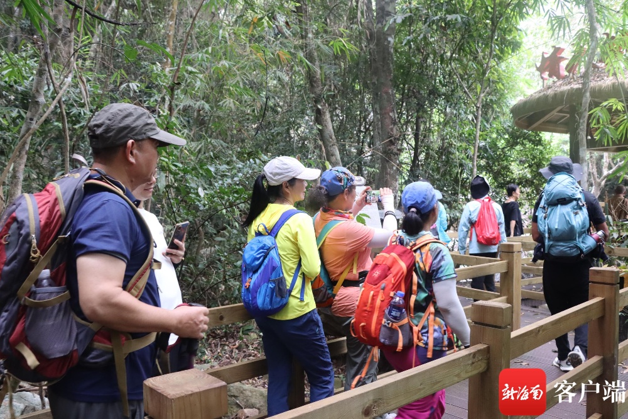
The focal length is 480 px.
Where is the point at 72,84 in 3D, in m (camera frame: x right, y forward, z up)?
(-2.31, 4.58, 1.19)

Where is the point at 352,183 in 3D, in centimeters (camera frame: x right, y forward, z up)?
(25, 305, 17)

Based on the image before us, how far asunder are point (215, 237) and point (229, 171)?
2.95 ft

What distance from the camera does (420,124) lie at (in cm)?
943

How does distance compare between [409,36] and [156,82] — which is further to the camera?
[409,36]

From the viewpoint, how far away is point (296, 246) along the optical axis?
2555 mm

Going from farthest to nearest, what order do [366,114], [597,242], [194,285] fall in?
[366,114] > [194,285] > [597,242]

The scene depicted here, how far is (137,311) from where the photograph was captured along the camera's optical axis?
1355mm

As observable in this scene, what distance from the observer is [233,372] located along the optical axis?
2.62m

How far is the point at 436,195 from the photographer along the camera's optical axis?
2.61m

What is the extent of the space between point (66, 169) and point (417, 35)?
21.3ft

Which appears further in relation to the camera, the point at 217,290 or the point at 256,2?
the point at 256,2

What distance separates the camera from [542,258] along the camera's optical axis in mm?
4168

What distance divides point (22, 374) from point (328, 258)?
184 cm

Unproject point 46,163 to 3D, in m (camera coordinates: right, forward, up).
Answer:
(-2.77, 4.96, 0.48)

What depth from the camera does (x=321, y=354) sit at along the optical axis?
2.65m

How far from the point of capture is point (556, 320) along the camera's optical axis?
2.47 m

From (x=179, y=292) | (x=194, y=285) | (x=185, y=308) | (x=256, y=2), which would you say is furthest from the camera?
(x=256, y=2)

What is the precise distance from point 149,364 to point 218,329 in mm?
4186

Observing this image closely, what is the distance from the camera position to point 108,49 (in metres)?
6.68

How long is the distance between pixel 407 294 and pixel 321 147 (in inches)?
216

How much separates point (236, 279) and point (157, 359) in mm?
3374

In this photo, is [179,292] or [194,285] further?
[194,285]
